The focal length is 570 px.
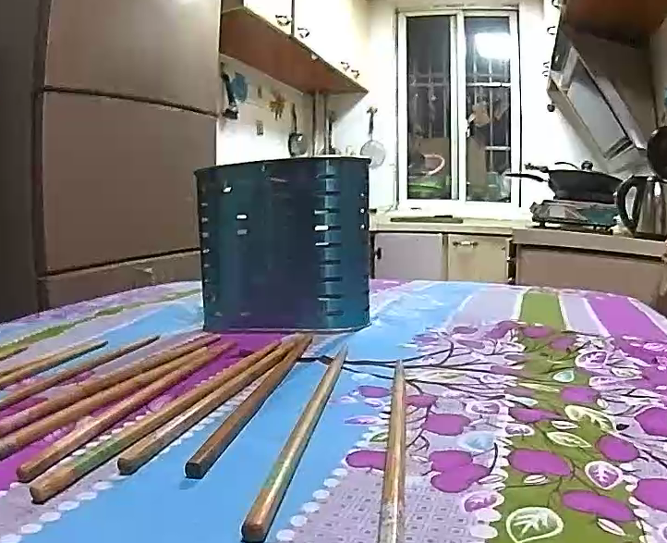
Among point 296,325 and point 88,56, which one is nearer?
point 296,325

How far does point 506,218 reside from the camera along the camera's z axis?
10.889ft

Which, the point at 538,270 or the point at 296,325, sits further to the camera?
the point at 538,270

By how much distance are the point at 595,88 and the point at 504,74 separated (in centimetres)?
141.8

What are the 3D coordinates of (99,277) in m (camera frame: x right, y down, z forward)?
(-0.461, -0.009, 1.068)

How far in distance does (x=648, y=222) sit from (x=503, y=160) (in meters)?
2.043

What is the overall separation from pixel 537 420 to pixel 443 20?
12.404ft

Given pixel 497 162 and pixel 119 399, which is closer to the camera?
pixel 119 399

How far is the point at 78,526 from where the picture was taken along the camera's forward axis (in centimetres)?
15.2

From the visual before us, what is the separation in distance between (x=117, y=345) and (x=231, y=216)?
13.7 cm

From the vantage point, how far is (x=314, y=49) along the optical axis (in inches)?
104.21

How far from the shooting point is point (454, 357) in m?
0.347

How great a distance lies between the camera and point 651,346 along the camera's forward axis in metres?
0.380

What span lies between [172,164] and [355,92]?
98.29 inches

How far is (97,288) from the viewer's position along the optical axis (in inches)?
41.74

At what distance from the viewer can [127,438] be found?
220mm

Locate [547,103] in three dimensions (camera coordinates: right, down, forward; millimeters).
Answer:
(1281, -1116, 3304)

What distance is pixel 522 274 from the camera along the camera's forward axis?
5.216ft

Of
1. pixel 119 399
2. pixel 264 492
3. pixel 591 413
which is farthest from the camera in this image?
pixel 119 399

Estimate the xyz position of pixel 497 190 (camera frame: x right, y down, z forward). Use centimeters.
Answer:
(102.9, -55.5, 355.8)

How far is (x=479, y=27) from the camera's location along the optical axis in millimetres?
3458

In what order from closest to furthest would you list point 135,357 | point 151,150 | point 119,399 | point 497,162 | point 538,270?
point 119,399 < point 135,357 < point 151,150 < point 538,270 < point 497,162

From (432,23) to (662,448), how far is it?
3.805 metres
